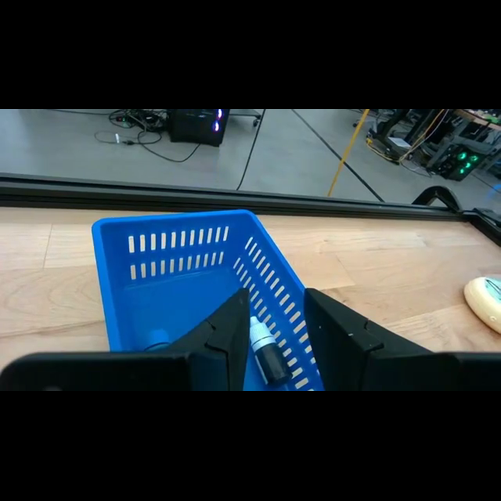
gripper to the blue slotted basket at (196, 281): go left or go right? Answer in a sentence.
It's left for the blue slotted basket at (196, 281).
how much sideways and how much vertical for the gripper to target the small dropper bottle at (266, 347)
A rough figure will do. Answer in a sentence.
Translate 0 centimeters to the left and 6 centimeters down.
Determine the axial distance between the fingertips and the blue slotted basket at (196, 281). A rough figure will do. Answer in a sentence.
It's 9 centimeters.
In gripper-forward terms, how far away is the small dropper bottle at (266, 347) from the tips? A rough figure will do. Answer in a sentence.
That'd be 4 centimeters.
